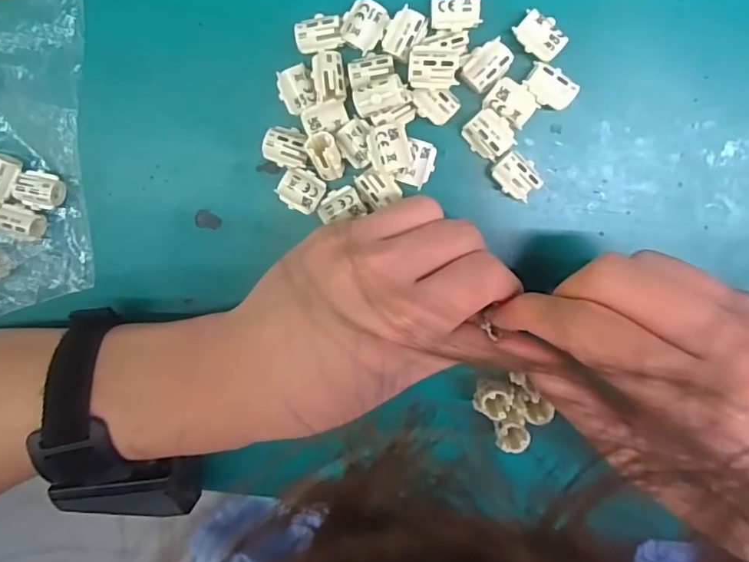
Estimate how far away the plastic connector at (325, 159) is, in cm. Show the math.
Opposite edges: (315, 133), (334, 180)
Real size ~ 2.4 cm
Apparent size = sqrt((334 - 315)**2 + (180 - 133)**2) = 51 px
Focal length ~ 530 px
Distance = focal length * real size / apparent size = 530 * 2.4 / 51 = 24.9 cm
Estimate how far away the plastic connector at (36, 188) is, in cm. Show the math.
Opposite edges: (11, 190), (67, 190)
Real size ~ 2.9 cm
Apparent size = 67 - 11 = 56 px
Distance = focal length * real size / apparent size = 530 * 2.9 / 56 = 27.4 cm
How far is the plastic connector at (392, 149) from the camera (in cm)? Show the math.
Opposite edges: (390, 124), (390, 175)
Real size ~ 2.4 cm
Apparent size = 175 - 124 = 51 px
Distance = focal length * real size / apparent size = 530 * 2.4 / 51 = 24.9 cm
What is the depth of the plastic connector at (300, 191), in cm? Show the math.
Opposite edges: (281, 177), (320, 201)
Real size ~ 2.3 cm
Apparent size = sqrt((320 - 281)**2 + (201 - 177)**2) = 46 px
Distance = focal length * real size / apparent size = 530 * 2.3 / 46 = 26.5 cm
